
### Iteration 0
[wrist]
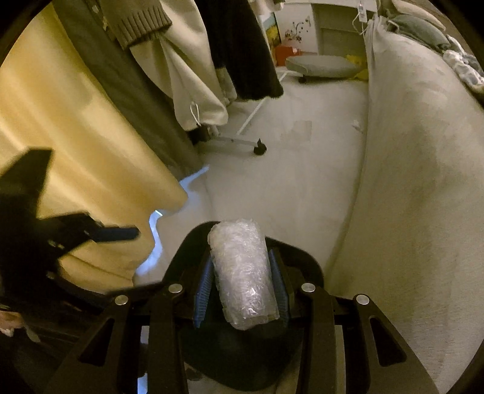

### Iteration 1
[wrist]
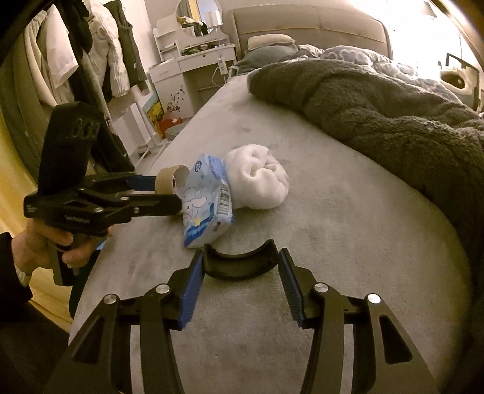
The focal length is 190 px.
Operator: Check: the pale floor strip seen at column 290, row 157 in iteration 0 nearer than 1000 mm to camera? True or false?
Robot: true
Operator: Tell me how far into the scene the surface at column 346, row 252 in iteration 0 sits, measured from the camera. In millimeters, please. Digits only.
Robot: 305

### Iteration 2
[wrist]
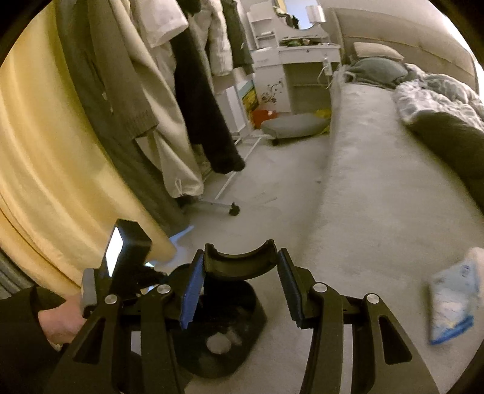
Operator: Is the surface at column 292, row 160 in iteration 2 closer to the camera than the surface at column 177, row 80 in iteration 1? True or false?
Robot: true
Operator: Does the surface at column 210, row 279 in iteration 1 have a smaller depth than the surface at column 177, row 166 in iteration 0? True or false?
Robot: true
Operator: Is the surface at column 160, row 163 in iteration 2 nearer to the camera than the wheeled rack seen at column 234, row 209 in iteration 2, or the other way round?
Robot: surface at column 160, row 163 in iteration 2
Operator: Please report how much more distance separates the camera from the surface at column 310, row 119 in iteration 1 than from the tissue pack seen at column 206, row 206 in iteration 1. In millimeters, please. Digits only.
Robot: 122
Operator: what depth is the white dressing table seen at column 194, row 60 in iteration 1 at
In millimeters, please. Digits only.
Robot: 1154
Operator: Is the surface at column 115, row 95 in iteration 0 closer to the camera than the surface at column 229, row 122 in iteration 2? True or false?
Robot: true
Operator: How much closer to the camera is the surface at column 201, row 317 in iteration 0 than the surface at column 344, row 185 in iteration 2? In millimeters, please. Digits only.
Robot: 184
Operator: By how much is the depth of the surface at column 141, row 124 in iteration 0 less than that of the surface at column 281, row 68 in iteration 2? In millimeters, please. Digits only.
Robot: 729
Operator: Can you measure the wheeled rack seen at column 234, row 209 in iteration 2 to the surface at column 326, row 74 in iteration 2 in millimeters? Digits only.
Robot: 1201
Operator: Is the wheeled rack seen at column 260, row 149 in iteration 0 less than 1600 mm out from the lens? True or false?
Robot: true
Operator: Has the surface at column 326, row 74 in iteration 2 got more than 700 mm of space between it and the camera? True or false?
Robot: true
